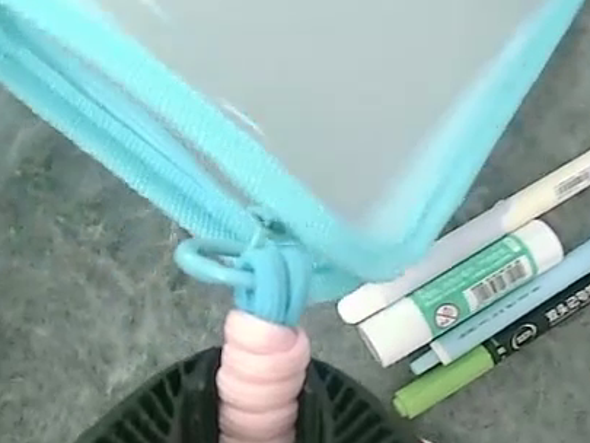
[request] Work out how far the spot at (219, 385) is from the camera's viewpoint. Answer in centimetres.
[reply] 12.1 centimetres from the camera.
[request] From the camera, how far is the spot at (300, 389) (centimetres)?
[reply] I'd estimate 12.4 centimetres.
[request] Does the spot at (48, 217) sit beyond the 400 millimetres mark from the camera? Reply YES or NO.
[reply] NO
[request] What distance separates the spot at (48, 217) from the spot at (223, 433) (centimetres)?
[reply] Estimated: 16.4 centimetres.
